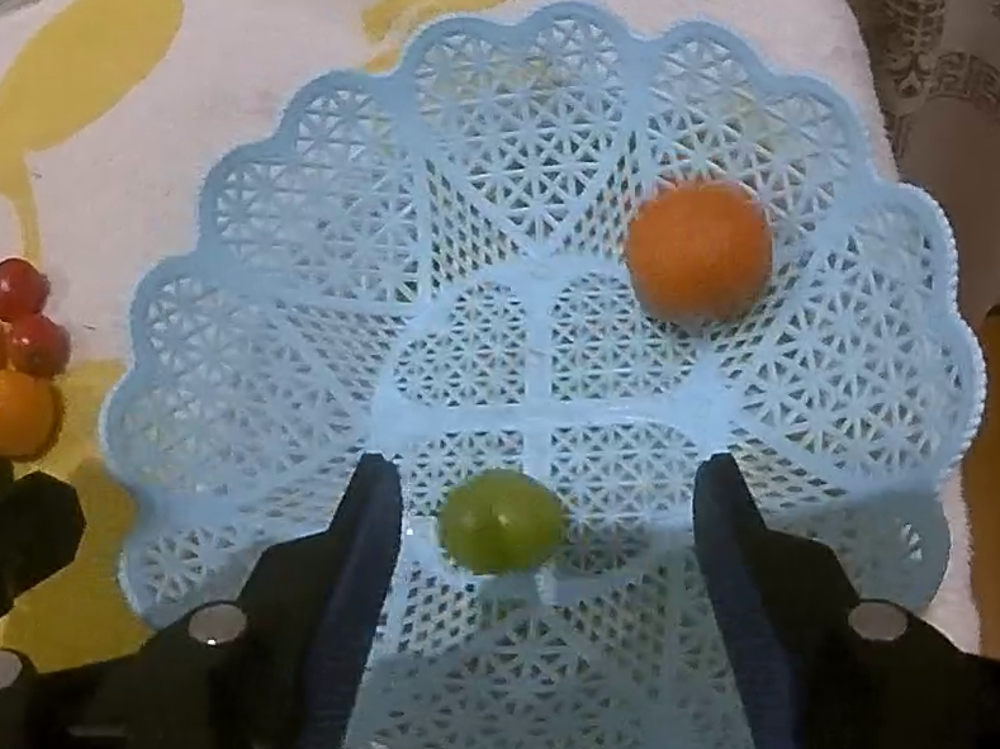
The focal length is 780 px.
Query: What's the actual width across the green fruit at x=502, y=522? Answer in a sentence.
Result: Side to side, the width of the green fruit at x=502, y=522 is about 3.0cm.
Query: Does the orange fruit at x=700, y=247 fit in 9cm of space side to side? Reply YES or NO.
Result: YES
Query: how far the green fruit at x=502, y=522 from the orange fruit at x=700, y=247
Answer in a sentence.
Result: The segment joining the green fruit at x=502, y=522 and the orange fruit at x=700, y=247 has a length of 8.3cm.
